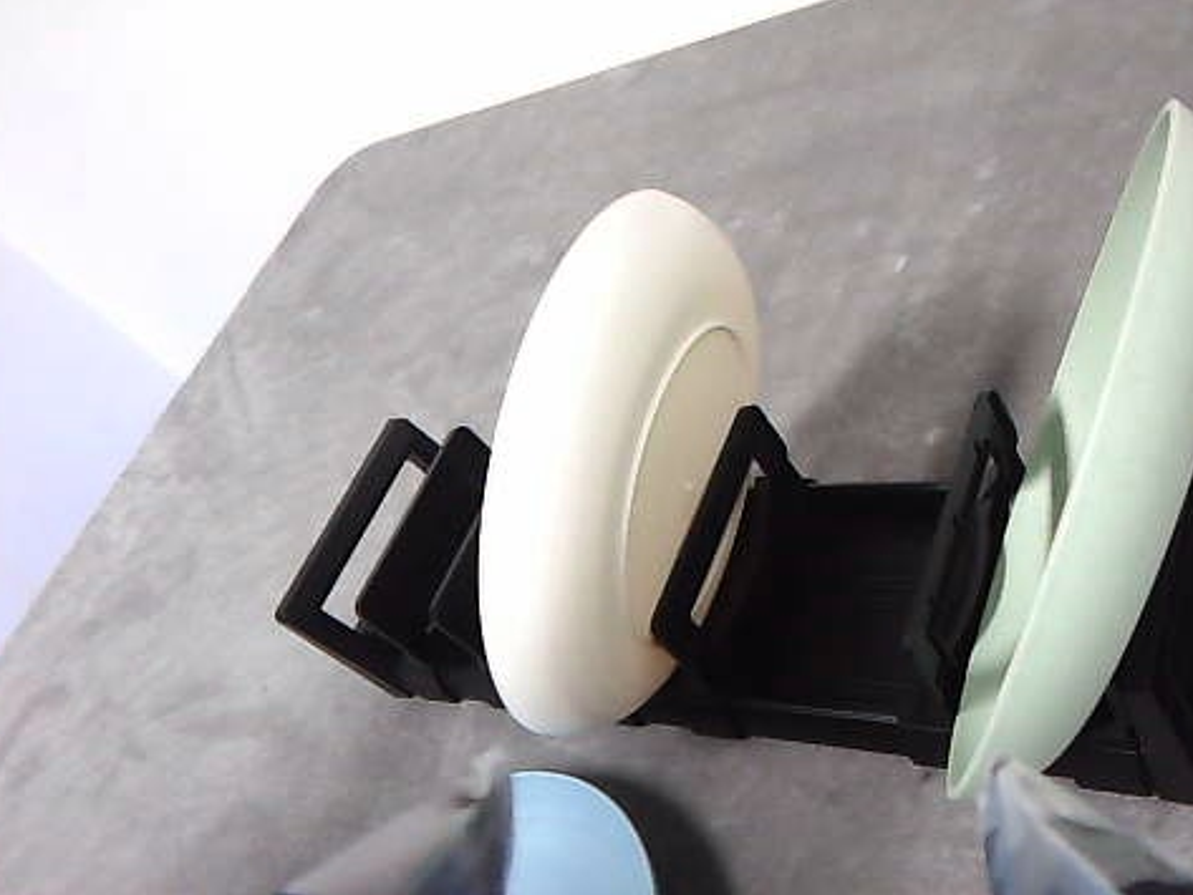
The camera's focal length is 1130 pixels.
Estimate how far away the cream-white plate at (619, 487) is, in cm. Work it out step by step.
Physical size ≈ 18.2 cm
Edge pixels: (531, 727), (685, 205)
Size in the image = sqrt((685 - 531)^2 + (727 - 205)^2) = 544 px
Depth = focal length * physical size / size in the image = 1130 * 18.2 / 544 = 37.8 cm
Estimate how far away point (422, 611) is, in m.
0.534
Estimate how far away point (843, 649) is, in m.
0.449
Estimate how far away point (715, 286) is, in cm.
39.3
